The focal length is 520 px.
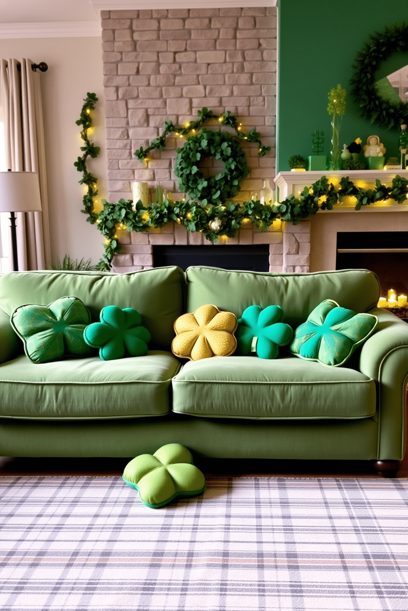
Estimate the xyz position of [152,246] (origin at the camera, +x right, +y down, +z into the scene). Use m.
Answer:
(-0.44, -0.51, 4.48)

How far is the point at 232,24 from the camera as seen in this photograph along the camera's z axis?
424 centimetres

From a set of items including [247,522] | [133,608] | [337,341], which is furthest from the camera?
[337,341]

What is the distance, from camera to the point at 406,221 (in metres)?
4.18

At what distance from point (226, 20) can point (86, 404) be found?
139 inches

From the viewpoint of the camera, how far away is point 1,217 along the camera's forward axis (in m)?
4.93

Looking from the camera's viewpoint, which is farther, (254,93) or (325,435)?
(254,93)

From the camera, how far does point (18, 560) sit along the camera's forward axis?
1.62 metres

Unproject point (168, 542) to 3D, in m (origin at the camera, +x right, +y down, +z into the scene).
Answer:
(-0.11, 0.77, 1.70)

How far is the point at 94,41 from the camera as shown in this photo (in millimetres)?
4613

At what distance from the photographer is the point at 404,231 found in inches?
165

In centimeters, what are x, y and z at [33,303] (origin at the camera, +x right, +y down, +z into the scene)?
(-86, -1, 264)

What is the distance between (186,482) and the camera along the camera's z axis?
1.94 meters

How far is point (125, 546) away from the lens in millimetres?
1676

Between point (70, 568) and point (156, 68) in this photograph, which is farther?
point (156, 68)

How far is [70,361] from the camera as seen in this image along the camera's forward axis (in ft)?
7.72

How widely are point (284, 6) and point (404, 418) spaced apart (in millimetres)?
3420

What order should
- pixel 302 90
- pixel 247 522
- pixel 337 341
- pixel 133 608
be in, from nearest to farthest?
pixel 133 608, pixel 247 522, pixel 337 341, pixel 302 90

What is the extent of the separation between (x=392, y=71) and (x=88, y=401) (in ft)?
11.6

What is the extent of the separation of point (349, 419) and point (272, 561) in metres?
0.66

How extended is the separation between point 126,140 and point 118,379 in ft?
9.52

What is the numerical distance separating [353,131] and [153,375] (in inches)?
118

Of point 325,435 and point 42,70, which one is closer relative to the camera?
point 325,435
